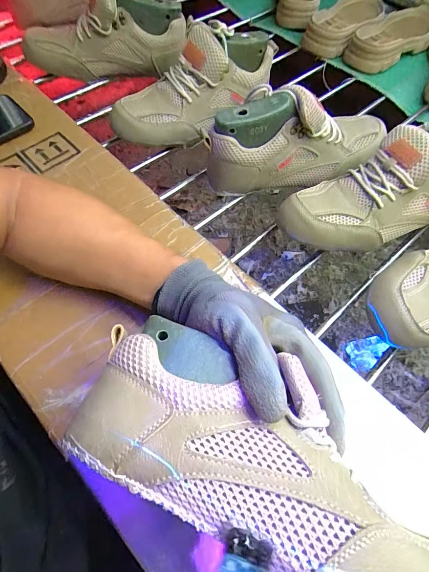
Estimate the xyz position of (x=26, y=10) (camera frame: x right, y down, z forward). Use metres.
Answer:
(-0.381, -0.557, 0.648)

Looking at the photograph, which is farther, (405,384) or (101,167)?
(405,384)

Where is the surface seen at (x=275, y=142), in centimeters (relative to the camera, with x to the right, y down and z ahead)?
(7.8, -18.4, 41.0)

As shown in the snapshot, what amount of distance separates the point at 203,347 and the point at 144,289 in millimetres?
93

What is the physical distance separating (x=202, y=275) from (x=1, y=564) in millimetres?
278

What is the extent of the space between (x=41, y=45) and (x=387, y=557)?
29.52 inches

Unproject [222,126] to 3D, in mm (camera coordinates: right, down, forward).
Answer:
(10, -195, 392)

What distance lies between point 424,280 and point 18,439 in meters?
0.44

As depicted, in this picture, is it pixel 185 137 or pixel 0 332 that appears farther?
pixel 185 137

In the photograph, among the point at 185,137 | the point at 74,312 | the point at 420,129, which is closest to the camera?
the point at 74,312

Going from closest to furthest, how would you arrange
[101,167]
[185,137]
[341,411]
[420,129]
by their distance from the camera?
[341,411] → [420,129] → [101,167] → [185,137]

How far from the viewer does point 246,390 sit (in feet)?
0.64

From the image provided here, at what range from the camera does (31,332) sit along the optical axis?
0.32 m

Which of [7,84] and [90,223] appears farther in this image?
[7,84]

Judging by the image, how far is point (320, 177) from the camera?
456 millimetres

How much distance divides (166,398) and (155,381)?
0.01 m

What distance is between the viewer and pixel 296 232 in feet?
1.26

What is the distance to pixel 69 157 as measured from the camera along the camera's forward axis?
0.43m

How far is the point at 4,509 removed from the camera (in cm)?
26.3

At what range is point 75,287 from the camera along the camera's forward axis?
1.102 feet

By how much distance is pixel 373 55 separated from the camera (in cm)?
62.8

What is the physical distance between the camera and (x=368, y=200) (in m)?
0.38

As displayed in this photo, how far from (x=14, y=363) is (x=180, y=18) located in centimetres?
58.2
